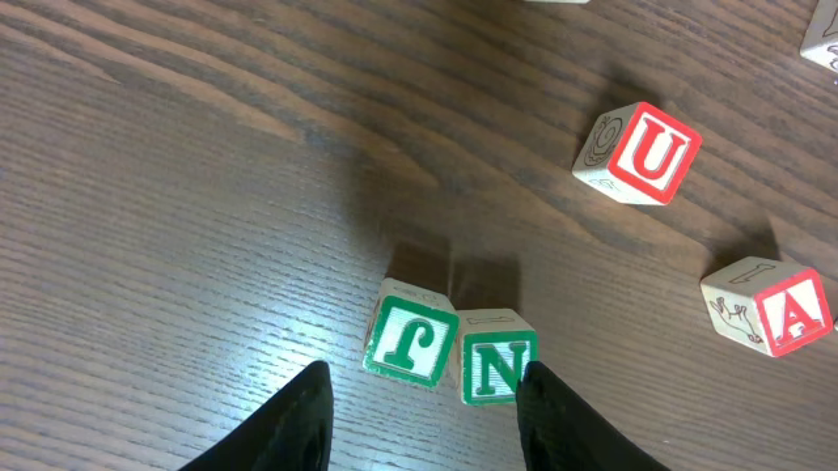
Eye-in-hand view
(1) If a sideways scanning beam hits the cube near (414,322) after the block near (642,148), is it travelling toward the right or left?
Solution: Left
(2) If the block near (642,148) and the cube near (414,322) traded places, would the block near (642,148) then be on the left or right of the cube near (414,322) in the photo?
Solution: Left
